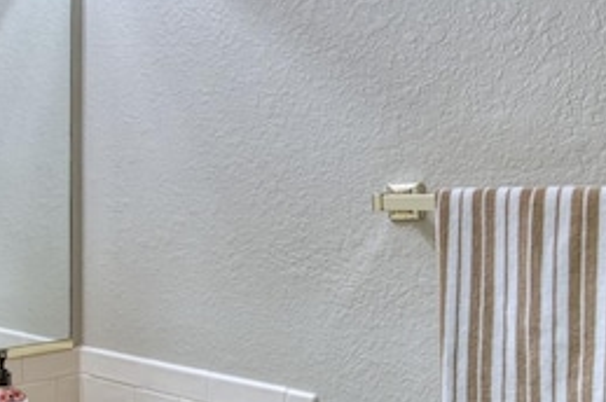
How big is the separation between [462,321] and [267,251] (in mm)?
346

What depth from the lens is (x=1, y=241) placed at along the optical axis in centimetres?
132

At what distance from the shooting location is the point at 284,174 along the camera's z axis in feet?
3.61

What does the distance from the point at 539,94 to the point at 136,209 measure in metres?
0.74

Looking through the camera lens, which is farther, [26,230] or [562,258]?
[26,230]

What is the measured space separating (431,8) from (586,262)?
386mm

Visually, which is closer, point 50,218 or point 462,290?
point 462,290

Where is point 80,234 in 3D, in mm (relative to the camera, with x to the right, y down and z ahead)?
(-463, 70, 1405)

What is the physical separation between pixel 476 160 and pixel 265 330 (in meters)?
0.43

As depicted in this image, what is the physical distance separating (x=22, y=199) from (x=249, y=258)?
0.52 m

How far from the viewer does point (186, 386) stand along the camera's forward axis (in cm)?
121

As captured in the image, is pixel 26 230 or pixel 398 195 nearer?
pixel 398 195

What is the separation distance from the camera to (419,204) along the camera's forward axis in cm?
94

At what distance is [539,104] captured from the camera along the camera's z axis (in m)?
0.89

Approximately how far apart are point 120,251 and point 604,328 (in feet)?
2.81

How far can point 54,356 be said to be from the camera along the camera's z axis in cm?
134

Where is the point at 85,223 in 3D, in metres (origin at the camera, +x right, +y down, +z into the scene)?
(-0.45, 0.05, 1.40)

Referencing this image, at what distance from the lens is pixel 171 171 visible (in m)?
1.24

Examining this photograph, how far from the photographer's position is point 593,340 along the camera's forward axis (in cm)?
81

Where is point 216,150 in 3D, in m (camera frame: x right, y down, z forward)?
(-0.15, -0.09, 1.18)

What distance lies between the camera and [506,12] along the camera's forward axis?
36.0 inches
